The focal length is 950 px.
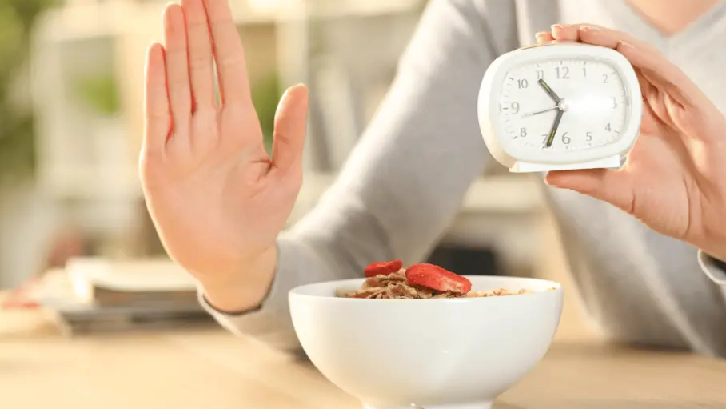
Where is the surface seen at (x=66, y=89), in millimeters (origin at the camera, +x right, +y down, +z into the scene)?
(-1109, -431, 3547)

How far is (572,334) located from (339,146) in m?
1.60

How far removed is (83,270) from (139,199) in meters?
1.89

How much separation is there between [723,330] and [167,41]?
2.41 ft

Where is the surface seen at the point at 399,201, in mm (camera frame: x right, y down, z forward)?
(45, -4, 1160)

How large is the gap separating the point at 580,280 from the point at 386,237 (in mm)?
292

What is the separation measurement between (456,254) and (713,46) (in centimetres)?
171

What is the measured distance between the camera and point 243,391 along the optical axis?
2.60ft

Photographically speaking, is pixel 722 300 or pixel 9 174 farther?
pixel 9 174

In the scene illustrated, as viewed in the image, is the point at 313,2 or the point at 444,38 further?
the point at 313,2

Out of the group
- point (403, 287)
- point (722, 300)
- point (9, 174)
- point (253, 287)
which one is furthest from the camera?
point (9, 174)

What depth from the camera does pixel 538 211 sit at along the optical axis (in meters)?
2.62

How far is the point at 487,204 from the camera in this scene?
8.51ft

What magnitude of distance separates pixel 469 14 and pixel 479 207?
143 centimetres

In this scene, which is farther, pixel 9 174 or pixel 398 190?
pixel 9 174

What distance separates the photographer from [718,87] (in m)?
1.05

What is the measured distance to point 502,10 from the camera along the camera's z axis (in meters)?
1.23

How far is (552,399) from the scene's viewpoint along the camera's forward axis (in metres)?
0.74

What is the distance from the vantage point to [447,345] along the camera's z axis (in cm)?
64

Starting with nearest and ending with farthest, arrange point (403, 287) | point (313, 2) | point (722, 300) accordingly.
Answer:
point (403, 287) < point (722, 300) < point (313, 2)

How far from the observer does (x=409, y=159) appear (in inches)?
45.4

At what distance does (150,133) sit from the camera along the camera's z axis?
2.53ft

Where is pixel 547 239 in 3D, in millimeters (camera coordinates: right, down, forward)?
(432, 83, 2216)
